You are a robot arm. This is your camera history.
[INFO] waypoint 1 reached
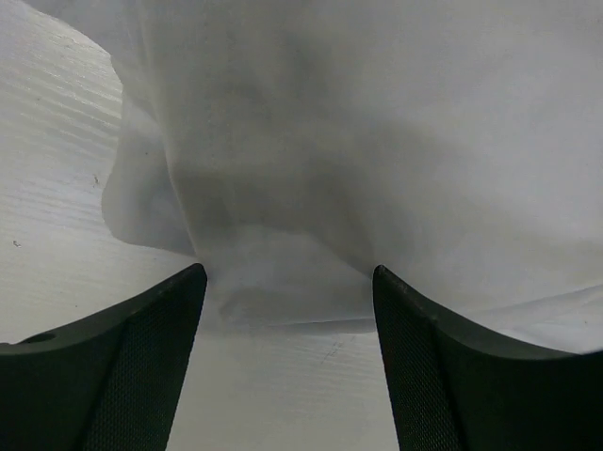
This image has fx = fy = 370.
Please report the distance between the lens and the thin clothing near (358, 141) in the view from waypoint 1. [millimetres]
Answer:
142
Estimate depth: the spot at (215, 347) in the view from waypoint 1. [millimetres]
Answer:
187
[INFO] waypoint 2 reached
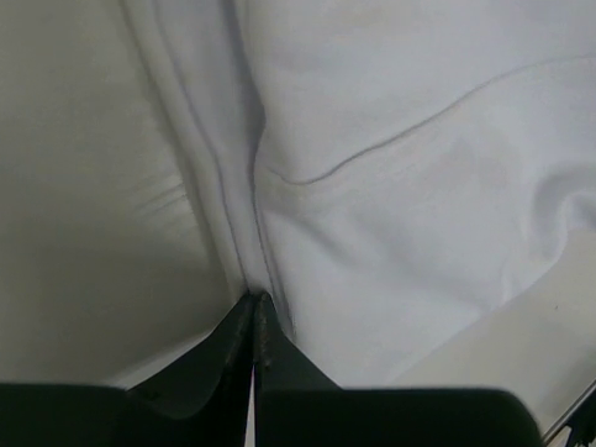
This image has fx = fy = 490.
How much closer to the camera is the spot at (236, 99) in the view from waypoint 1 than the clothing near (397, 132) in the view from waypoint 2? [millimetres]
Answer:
28
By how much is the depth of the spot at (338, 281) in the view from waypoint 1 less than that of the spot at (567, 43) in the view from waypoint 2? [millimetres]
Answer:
44
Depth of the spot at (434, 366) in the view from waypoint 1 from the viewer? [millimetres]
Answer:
81
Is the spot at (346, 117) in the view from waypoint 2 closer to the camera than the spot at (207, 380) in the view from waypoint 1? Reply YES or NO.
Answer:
YES
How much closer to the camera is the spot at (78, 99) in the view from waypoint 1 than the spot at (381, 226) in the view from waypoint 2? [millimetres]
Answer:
39
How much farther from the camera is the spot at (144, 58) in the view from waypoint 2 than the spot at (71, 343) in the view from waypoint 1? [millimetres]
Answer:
31
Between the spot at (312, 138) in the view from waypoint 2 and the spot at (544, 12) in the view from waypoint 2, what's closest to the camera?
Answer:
spot at (312, 138) in the view from waypoint 2
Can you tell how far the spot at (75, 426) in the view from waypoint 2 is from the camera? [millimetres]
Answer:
31
